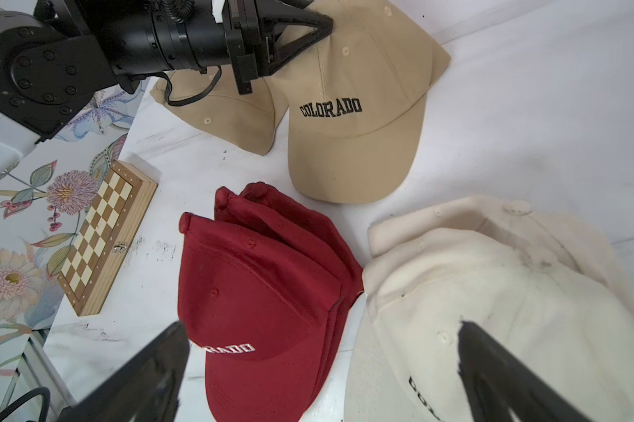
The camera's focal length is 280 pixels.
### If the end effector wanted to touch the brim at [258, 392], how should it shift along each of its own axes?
Using the gripper's own axes, the move from the fingertips to the brim at [258, 392] is 6.5 centimetres to the left, 21.3 centimetres down and 9.8 centimetres forward.

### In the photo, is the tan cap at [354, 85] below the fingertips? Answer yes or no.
No.

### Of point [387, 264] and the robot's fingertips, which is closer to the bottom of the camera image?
The robot's fingertips are closer to the bottom edge than point [387, 264].

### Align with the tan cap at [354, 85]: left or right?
For the tan cap at [354, 85], it's right.

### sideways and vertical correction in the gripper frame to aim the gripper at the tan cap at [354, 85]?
You'd move 3.0 centimetres to the right and 4.6 centimetres up.

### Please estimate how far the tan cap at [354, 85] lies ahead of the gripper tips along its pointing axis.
23.2 centimetres from the fingertips.

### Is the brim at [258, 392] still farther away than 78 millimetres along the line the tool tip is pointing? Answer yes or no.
Yes

